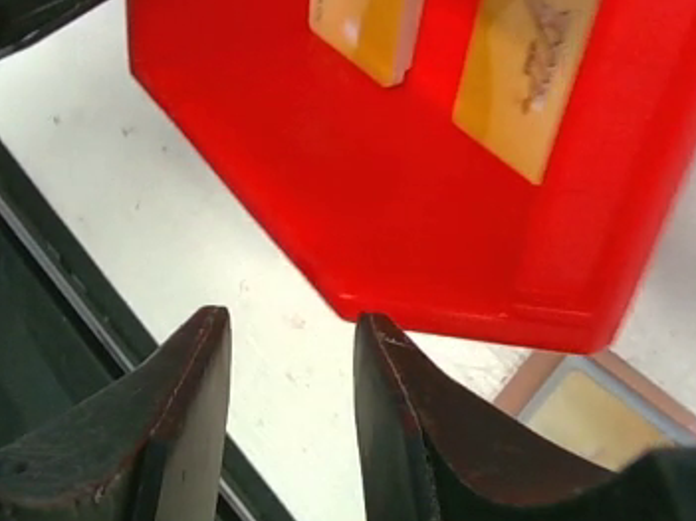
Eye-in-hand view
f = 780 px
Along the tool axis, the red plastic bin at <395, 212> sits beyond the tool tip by 0.06 meters.
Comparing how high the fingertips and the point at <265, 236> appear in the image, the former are lower.
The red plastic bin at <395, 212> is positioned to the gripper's right.
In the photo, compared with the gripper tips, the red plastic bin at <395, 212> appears higher.
